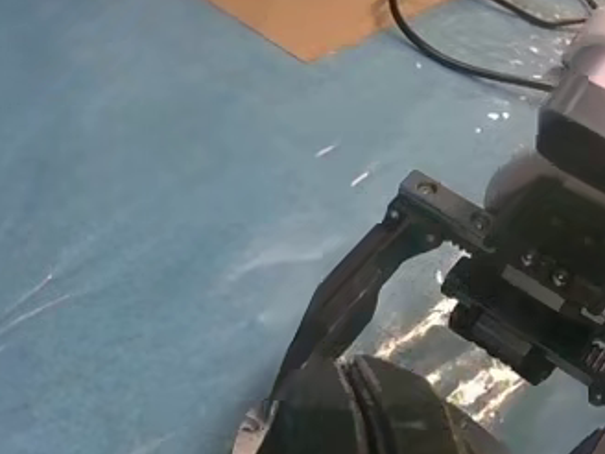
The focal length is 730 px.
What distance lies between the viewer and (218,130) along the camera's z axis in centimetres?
37.9

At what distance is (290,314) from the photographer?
0.957ft

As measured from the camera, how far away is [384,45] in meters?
0.542

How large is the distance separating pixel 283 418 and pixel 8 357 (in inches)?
6.97

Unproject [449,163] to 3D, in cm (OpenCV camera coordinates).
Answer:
(8.7, -3.6, 44.1)

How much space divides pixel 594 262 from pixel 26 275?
188 millimetres

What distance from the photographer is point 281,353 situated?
0.896ft

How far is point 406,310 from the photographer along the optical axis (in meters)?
0.322

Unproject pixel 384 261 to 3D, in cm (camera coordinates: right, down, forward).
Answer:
(2.5, 1.1, 22.4)

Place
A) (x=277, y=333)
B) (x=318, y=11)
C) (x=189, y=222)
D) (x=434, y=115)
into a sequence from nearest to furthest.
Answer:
(x=277, y=333) < (x=189, y=222) < (x=434, y=115) < (x=318, y=11)

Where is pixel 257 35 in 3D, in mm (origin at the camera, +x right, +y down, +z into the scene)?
(-29, -122, 483)

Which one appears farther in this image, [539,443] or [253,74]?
[253,74]

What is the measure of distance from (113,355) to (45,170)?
0.102m

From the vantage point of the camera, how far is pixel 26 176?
0.977ft

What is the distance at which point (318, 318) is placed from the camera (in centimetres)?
21.0

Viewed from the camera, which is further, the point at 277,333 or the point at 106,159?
the point at 106,159

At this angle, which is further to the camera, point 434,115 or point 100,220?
point 434,115

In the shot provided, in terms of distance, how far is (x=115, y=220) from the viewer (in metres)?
0.297

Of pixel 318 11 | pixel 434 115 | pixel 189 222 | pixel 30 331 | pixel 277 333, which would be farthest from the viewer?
pixel 318 11

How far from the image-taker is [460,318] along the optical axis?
0.228m

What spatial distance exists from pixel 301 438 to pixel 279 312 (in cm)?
21.8

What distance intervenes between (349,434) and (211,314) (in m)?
0.205

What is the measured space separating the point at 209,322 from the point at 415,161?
0.200 metres
